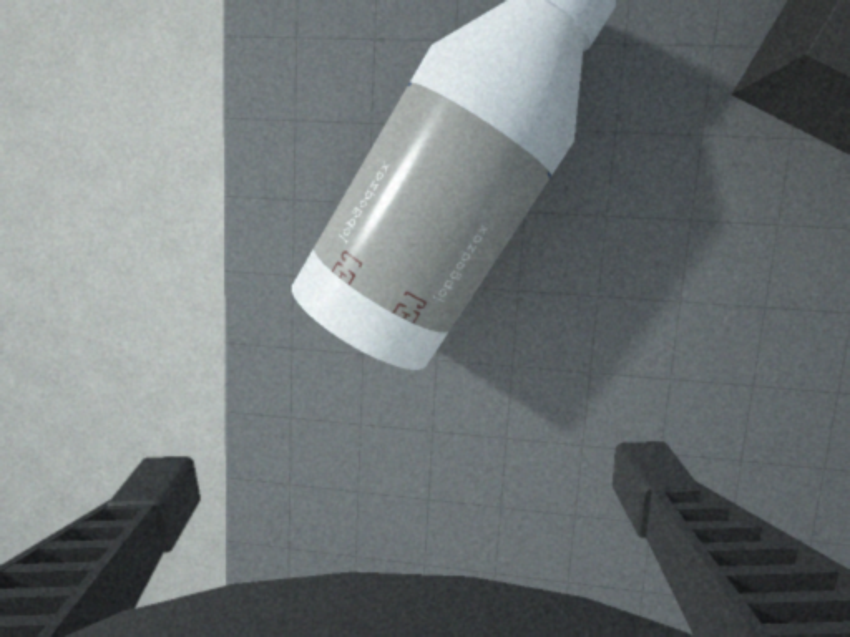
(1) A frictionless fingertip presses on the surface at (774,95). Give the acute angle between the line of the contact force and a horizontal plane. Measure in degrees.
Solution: 0°
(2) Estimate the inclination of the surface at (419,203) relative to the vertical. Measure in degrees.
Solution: 87°
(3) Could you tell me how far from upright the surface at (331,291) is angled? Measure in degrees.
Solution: 67°
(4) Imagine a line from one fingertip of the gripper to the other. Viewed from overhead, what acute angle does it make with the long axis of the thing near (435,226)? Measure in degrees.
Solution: 56°
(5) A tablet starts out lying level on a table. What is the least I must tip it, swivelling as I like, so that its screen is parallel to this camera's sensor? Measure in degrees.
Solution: 12°
